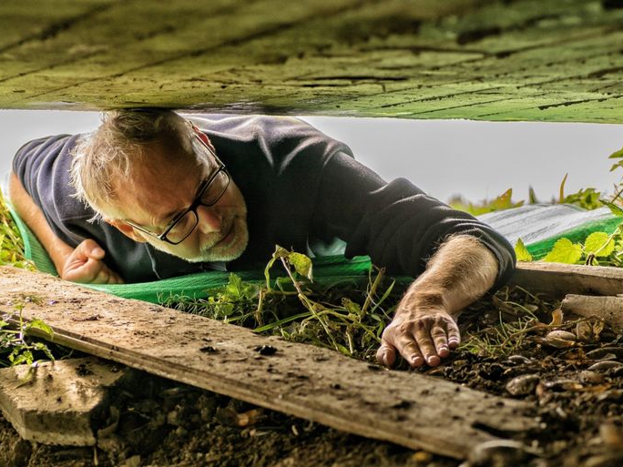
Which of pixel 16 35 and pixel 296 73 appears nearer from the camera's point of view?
pixel 16 35

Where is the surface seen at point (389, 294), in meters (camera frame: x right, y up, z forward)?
(0.31, -0.24, 2.77)

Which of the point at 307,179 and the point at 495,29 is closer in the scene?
the point at 495,29

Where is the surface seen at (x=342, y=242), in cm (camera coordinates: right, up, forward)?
(16, -5, 360)

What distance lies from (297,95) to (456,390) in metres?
0.87

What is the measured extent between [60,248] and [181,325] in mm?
2176

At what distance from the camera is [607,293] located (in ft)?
7.92

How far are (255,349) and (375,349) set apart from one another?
59cm

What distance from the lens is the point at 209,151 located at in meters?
3.11

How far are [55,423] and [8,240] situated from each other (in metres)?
2.71

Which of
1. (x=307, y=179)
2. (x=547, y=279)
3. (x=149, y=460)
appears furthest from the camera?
(x=307, y=179)

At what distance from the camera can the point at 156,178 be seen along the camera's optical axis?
291cm

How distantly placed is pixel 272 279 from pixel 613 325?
1506 mm

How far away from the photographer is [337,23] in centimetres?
109

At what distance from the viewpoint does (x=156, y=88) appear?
1.76 meters

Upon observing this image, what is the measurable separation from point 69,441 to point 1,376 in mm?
390

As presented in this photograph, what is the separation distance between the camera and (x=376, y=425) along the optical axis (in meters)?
1.30

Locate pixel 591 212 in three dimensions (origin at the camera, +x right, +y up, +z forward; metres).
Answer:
(1.55, 0.12, 3.82)

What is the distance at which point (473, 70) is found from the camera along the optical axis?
137 cm

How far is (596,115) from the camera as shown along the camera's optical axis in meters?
2.32

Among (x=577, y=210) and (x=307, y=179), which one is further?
(x=577, y=210)

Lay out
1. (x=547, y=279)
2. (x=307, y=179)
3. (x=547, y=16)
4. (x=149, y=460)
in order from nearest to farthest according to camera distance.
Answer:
(x=547, y=16) < (x=149, y=460) < (x=547, y=279) < (x=307, y=179)

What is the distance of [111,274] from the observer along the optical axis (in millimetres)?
3863
